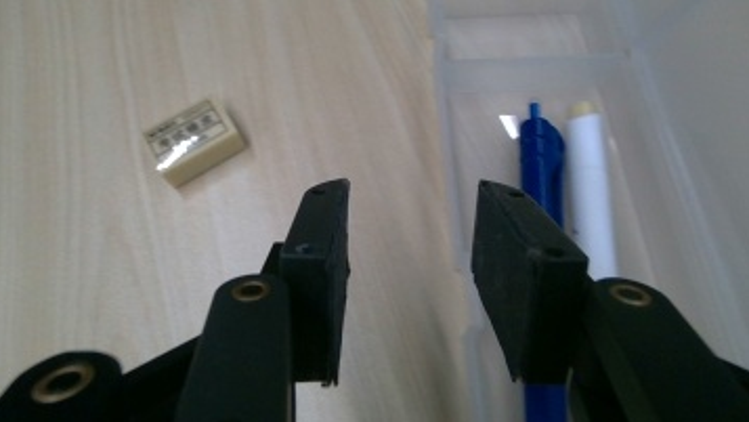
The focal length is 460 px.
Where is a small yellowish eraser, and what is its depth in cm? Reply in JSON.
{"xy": [196, 139], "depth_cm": 17.0}
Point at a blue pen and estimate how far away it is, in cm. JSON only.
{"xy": [542, 143], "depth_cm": 16.5}
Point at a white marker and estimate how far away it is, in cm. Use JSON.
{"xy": [588, 164], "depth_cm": 16.0}
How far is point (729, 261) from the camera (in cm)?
14.0
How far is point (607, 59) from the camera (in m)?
0.178
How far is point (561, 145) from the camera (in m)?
0.168
